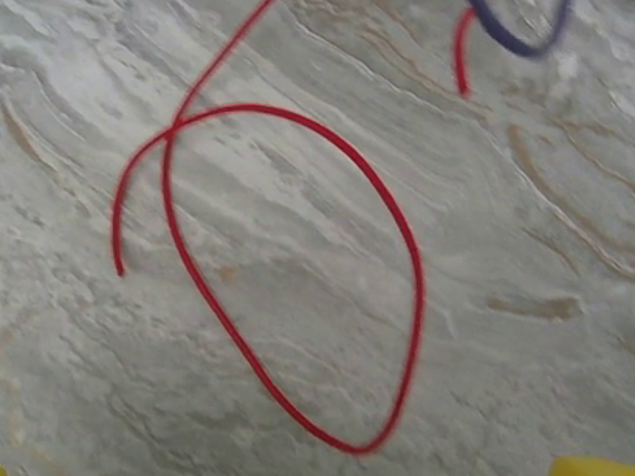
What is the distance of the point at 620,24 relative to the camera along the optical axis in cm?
18.4

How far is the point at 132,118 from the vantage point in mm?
154

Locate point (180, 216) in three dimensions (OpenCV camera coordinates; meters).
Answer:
(-0.034, -0.005, 0.148)

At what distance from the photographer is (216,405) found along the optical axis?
0.136 metres

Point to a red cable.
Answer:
[395,247]

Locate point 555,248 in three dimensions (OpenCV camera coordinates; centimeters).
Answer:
(6.1, 0.3, 16.0)

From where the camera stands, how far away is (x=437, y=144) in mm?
164

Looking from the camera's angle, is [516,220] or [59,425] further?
[516,220]

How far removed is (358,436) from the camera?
13.9cm

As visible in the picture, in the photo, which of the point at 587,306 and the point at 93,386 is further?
the point at 587,306

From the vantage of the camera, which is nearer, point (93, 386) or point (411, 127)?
point (93, 386)

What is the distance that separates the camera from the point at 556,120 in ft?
0.563

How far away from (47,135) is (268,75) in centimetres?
6.0

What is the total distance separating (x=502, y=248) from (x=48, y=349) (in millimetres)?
114

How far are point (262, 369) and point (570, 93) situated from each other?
0.115 m

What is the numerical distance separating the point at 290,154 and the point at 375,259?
35 millimetres

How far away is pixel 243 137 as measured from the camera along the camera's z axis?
0.515 ft

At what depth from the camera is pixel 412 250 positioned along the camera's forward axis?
15.4 centimetres
